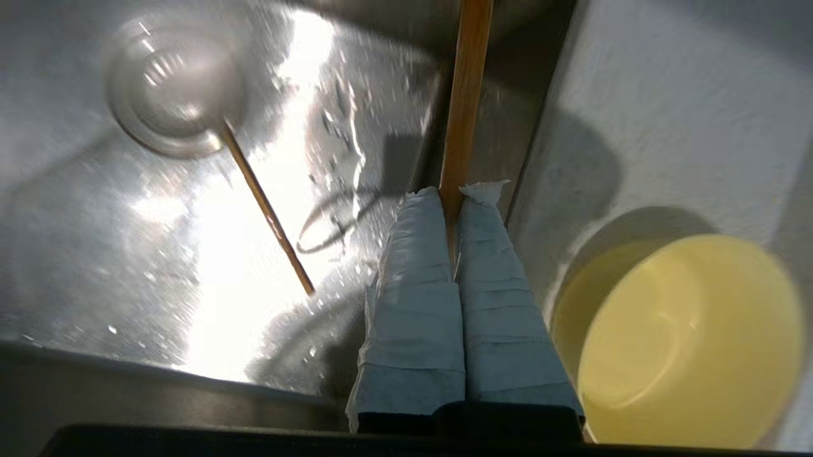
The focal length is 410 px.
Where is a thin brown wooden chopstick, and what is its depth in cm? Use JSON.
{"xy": [227, 134], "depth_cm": 39.7}
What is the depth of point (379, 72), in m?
0.416
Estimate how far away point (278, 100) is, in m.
0.402
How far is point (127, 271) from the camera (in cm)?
39.3
